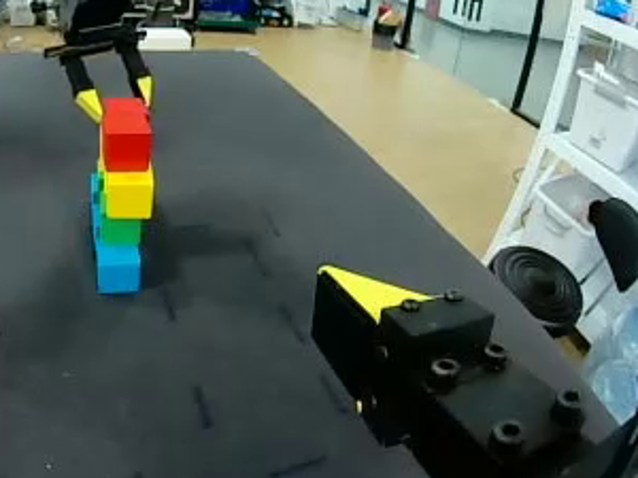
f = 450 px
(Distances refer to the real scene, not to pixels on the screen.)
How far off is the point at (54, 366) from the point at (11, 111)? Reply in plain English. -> About 40 cm, straight-line.
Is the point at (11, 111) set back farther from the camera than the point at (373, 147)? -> No.
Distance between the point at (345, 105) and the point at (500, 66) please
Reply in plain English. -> approx 172 cm
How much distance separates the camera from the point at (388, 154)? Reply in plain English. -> Approximately 236 cm.
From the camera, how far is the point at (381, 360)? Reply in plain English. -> Somewhere near 8 cm.
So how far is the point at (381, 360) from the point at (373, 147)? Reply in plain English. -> Roughly 237 cm in a straight line.
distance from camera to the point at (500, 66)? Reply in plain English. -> Approximately 351 cm.
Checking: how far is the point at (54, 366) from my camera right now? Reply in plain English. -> The point at (54, 366) sits about 24 cm away.
